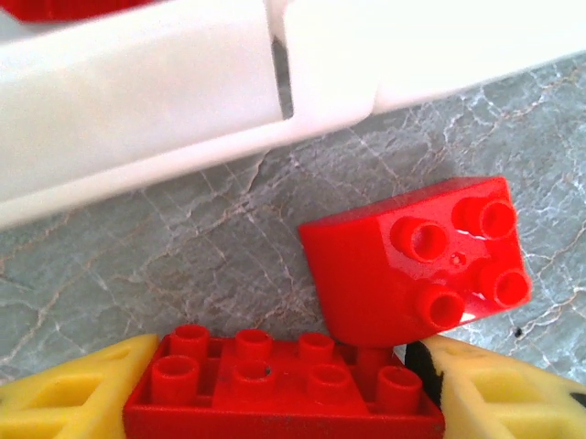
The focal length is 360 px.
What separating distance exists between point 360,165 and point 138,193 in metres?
0.058

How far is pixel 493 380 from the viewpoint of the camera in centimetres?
6.9

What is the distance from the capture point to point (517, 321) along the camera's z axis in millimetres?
107

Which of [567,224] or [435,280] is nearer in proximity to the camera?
[435,280]

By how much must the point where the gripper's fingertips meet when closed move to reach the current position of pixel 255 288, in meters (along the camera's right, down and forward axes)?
(-0.010, -0.016, 0.004)

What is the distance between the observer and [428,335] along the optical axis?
8.1cm

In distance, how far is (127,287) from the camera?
3.71 inches

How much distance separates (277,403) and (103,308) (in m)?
0.055

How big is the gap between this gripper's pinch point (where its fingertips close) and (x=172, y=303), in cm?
3.5

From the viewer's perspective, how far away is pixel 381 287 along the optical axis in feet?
0.262

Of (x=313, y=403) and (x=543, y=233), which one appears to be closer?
(x=313, y=403)

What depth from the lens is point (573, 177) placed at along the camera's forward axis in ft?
0.341

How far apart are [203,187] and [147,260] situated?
0.024 metres

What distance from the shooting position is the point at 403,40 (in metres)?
0.053

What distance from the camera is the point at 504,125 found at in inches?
3.93

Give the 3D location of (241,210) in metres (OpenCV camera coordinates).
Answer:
(-0.012, -0.003, 0.095)

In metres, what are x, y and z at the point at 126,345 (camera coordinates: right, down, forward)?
(-0.038, 0.029, 0.084)

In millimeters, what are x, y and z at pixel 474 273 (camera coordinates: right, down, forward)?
(42, 12, 81)

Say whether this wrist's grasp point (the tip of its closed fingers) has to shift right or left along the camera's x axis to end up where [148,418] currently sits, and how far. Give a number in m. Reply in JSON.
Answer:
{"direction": "left", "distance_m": 0.027}

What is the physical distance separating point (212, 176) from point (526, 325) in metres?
0.102

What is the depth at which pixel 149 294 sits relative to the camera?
9.5 cm

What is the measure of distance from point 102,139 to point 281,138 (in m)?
0.029

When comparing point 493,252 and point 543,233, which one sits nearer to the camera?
point 493,252

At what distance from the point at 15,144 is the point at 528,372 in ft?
0.318
